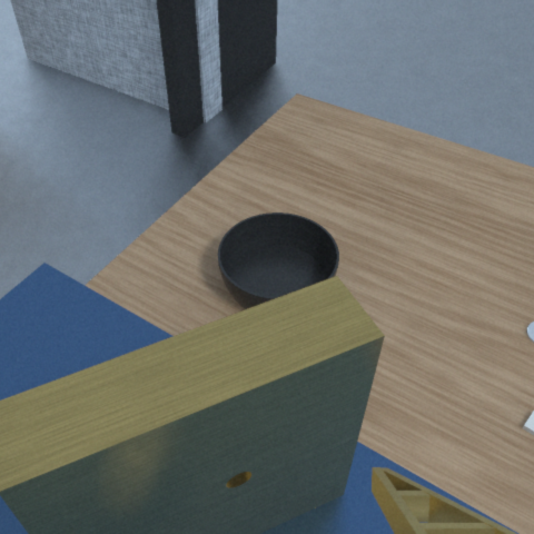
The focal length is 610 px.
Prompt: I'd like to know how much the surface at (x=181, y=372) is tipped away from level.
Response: roughly 0 degrees

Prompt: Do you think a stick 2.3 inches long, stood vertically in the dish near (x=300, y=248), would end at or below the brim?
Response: no

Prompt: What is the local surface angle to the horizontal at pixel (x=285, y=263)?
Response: roughly 0 degrees

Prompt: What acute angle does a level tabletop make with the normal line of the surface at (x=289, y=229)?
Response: roughly 12 degrees

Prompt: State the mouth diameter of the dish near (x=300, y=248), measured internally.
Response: roughly 3.1 inches

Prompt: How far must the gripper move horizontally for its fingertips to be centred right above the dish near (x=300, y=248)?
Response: roughly 9.4 inches

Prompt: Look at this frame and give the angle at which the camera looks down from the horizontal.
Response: roughly 47 degrees

